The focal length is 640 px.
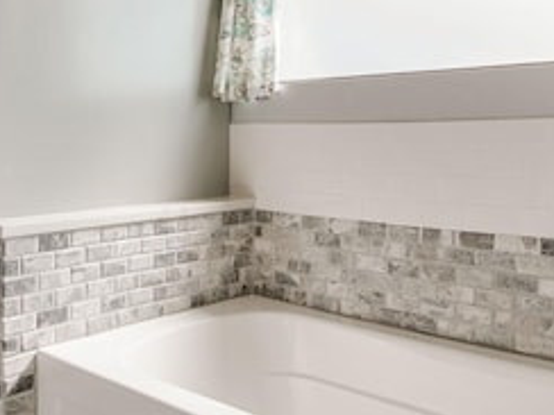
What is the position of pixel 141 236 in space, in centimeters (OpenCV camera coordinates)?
(-44, 9, 204)

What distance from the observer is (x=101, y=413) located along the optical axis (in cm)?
159

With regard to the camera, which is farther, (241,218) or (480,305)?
(241,218)

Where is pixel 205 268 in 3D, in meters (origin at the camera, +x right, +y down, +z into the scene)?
(-0.26, 0.21, 2.28)

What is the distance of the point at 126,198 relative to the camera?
6.94 ft

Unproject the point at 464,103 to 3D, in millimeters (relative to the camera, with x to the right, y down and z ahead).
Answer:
(530, -316, 1976)

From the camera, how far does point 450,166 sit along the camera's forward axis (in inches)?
78.9

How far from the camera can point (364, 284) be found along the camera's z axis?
86.7 inches

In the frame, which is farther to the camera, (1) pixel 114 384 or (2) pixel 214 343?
(2) pixel 214 343

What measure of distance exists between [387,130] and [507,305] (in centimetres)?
60

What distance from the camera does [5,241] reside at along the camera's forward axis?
165cm

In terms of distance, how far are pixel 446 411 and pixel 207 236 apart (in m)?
0.88

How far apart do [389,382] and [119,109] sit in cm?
116

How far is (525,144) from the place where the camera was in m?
1.89

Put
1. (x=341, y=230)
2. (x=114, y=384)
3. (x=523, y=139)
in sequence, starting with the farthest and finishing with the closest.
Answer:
(x=341, y=230) → (x=523, y=139) → (x=114, y=384)

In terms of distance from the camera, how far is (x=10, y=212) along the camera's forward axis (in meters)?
1.75

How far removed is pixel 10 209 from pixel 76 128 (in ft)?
1.09

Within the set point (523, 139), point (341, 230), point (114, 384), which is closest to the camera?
point (114, 384)

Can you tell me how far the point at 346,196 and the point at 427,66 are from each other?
0.49 m

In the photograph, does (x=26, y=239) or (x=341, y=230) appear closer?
(x=26, y=239)

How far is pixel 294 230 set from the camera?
235 centimetres

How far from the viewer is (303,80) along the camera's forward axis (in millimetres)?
2290

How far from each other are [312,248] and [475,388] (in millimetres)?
667
